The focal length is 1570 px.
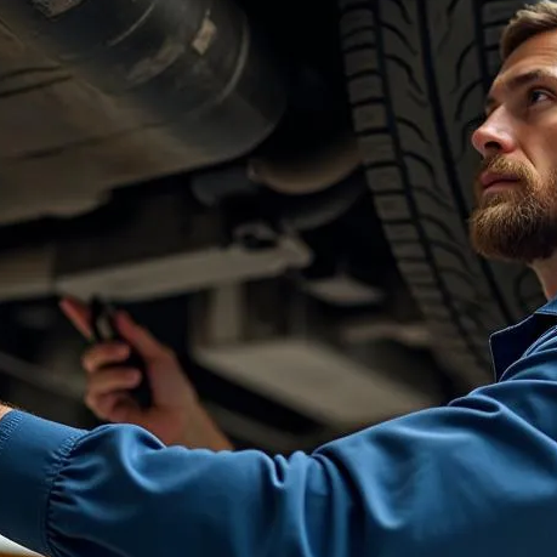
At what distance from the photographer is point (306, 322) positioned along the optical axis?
7.14 ft

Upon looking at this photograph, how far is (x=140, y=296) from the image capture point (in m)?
2.08

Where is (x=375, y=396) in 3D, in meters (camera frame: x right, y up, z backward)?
(0.15, -0.18, -2.38)

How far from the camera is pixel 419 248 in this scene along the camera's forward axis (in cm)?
165

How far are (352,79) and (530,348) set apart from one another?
1.54 feet

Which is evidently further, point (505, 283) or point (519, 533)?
point (505, 283)

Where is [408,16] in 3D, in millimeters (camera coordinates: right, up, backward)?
(126, 255, -1521)

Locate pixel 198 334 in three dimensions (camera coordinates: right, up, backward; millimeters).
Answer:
(-111, -78, -2183)

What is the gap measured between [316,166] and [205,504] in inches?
33.6

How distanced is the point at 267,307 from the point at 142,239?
27cm

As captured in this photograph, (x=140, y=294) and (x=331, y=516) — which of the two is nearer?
(x=331, y=516)

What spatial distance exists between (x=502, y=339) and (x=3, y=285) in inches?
37.0

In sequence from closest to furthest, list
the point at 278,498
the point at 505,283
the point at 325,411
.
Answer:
the point at 278,498 → the point at 505,283 → the point at 325,411

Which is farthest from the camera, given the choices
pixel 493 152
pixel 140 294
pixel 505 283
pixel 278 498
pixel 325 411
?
pixel 325 411

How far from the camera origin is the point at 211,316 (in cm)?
218

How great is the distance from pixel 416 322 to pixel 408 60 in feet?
2.05

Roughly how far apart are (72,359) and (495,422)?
139 cm

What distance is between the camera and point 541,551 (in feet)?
3.32

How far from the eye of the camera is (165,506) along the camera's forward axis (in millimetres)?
952

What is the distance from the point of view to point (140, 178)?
183cm

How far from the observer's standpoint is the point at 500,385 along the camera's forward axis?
1.06 metres

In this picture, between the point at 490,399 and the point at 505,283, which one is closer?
the point at 490,399

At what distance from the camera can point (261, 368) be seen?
7.32 feet
